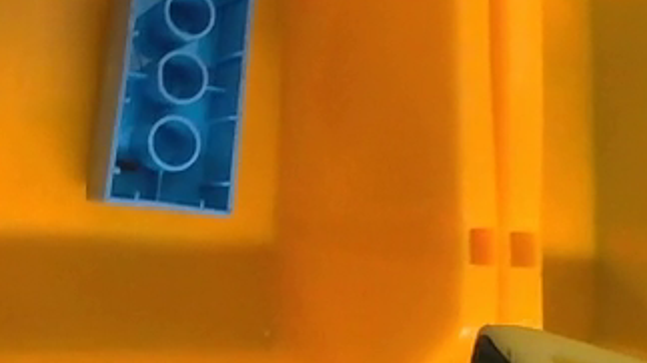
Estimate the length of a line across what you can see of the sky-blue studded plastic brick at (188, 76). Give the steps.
Physical size ≈ 3.4 cm
Edge pixels: (105, 67), (242, 83)
Size in pixels = sqrt((242 - 105)^2 + (83 - 67)^2) = 138 px
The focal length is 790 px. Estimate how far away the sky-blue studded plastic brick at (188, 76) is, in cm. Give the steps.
Depth = focal length * physical size / size in pixels = 790 * 3.4 / 138 = 19.5 cm
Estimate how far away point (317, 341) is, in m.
0.197
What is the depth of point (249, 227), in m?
0.216
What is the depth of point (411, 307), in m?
0.164
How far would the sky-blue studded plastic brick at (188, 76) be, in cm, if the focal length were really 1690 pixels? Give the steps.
Depth = focal length * physical size / size in pixels = 1690 * 3.4 / 138 = 41.6 cm
